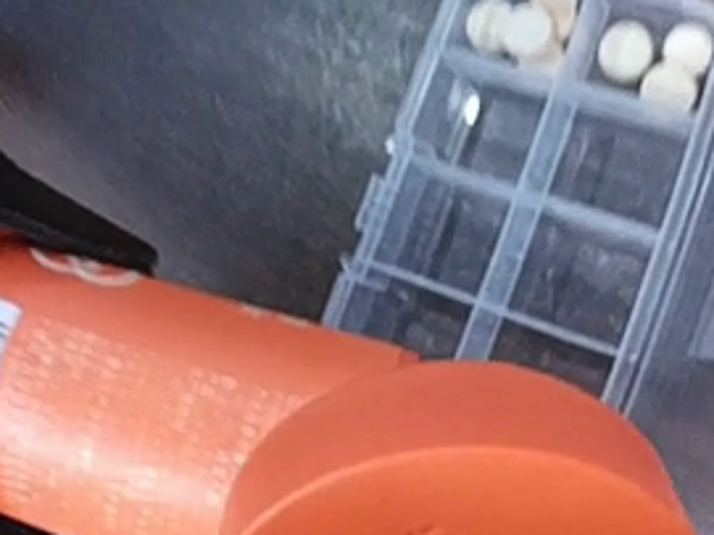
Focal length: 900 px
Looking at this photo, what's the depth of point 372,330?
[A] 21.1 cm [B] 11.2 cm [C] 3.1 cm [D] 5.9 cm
A
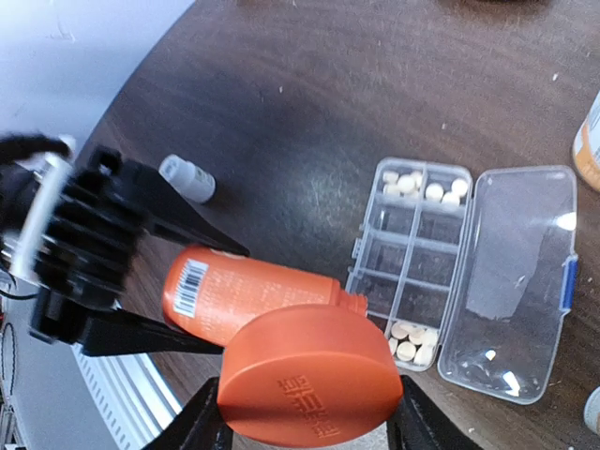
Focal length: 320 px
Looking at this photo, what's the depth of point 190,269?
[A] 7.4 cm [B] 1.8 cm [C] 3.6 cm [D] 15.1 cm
D
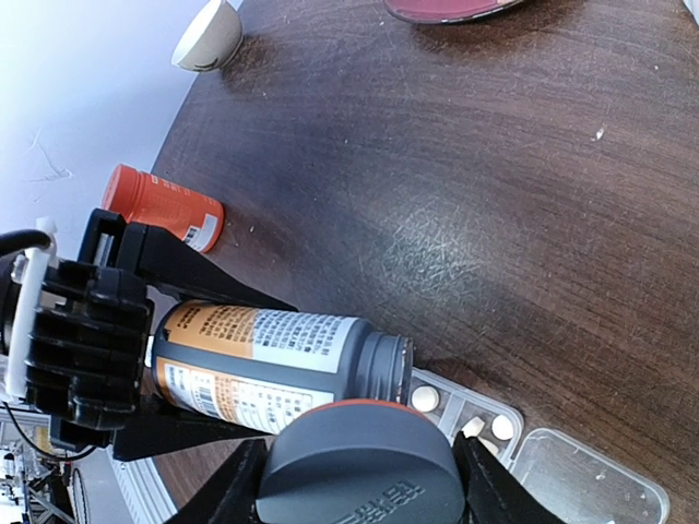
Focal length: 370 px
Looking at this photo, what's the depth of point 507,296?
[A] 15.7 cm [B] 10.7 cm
A
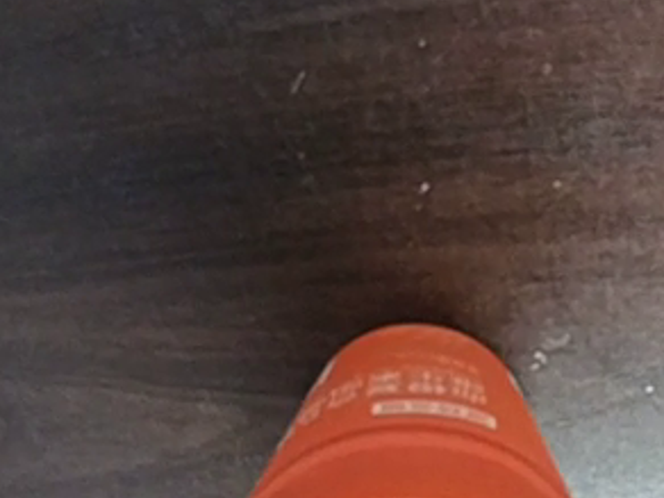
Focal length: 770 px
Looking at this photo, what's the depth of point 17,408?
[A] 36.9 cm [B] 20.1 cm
B
